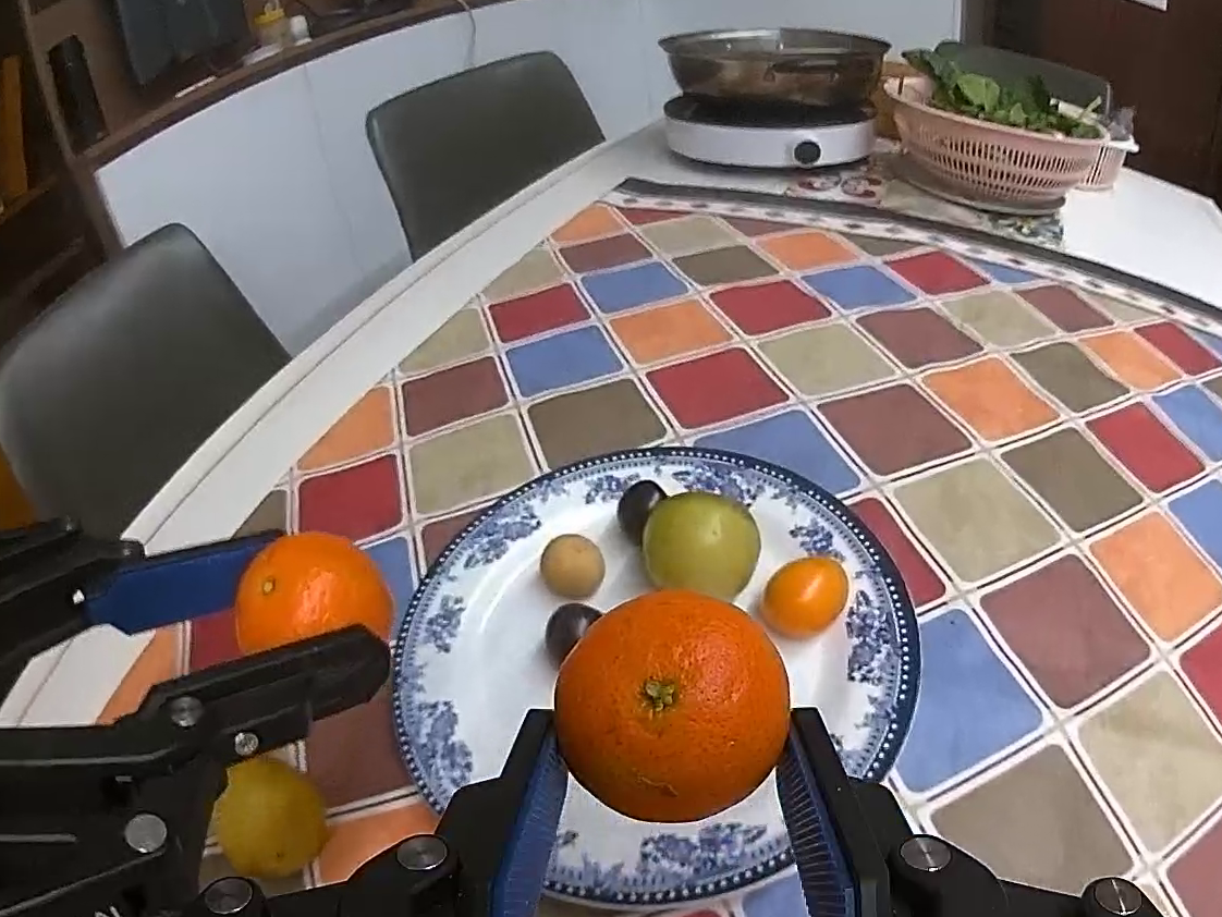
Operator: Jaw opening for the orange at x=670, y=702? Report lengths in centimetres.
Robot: 3.9 centimetres
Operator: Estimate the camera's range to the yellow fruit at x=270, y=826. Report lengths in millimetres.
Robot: 196 millimetres
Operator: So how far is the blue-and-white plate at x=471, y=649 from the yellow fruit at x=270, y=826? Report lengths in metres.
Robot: 0.116 metres
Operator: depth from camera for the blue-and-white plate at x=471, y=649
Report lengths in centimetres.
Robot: 27.9 centimetres
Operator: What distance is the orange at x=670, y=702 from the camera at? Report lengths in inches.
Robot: 4.0 inches
